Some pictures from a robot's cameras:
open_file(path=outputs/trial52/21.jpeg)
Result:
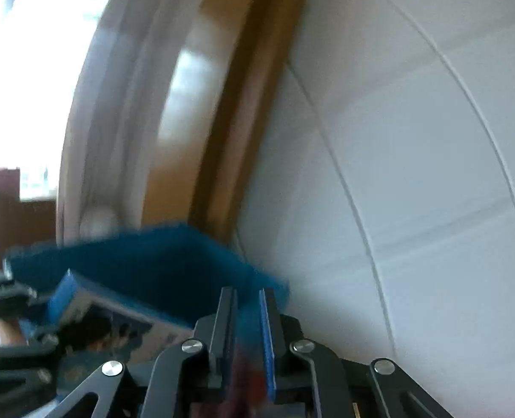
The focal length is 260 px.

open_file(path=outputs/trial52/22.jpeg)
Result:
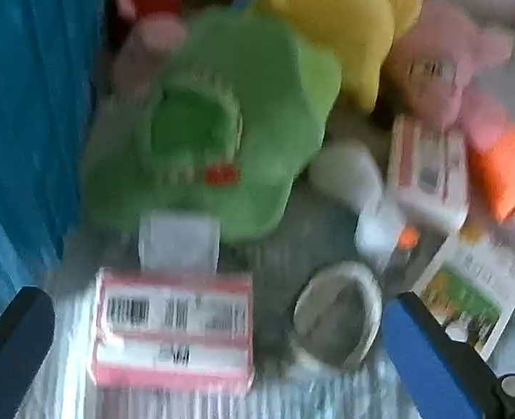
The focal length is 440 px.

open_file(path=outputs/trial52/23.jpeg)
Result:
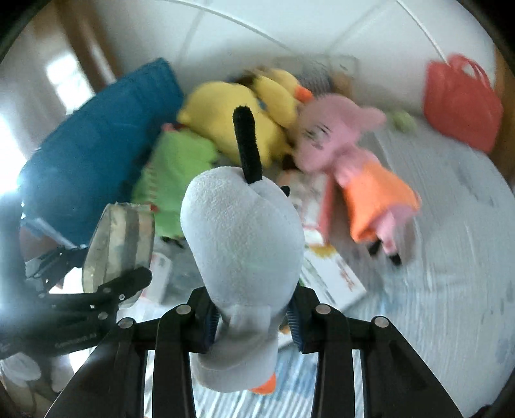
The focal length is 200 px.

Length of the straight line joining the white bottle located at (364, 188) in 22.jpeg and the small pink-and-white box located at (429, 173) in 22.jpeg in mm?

76 millimeters

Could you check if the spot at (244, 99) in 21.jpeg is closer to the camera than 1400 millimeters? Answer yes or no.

yes

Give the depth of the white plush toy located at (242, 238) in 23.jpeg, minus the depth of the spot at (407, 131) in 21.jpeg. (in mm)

-488 millimeters

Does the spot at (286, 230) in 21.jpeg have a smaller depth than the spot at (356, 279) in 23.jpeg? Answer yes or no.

no

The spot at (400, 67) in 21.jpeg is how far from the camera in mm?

553 millimeters

